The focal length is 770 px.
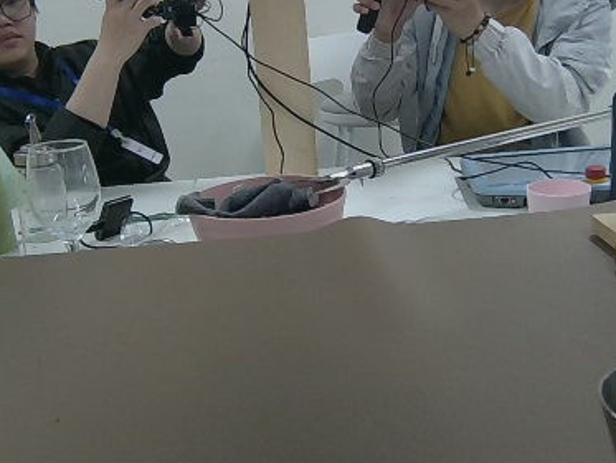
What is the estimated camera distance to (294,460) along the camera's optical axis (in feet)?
1.363

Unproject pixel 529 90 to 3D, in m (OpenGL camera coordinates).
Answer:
(0.405, 0.259, -1.393)

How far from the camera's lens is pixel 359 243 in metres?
0.727

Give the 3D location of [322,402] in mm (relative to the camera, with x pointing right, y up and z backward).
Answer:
(9, -102, -467)

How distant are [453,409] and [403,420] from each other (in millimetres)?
31

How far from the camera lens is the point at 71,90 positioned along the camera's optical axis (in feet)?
5.318

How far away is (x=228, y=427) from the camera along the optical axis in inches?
17.70

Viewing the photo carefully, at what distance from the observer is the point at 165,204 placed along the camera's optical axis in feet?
4.286

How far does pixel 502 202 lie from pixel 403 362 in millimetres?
682

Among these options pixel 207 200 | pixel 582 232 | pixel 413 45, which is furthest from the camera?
pixel 413 45

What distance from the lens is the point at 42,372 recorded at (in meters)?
0.531

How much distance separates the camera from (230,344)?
0.550m

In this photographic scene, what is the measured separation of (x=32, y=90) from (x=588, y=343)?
4.397 feet

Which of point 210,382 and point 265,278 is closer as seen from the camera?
point 210,382

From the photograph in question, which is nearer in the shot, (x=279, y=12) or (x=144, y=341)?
(x=144, y=341)

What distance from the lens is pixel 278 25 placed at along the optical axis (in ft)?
4.220

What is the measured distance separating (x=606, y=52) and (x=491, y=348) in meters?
1.157

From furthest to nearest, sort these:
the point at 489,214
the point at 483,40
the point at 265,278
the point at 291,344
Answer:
the point at 483,40
the point at 489,214
the point at 265,278
the point at 291,344

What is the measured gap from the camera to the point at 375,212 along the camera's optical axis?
116.9 cm

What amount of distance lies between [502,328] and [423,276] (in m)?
0.111

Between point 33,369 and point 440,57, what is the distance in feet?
4.181

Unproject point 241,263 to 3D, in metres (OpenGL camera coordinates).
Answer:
(-0.060, -0.029, -0.704)

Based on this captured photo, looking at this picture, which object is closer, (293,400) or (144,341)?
(293,400)
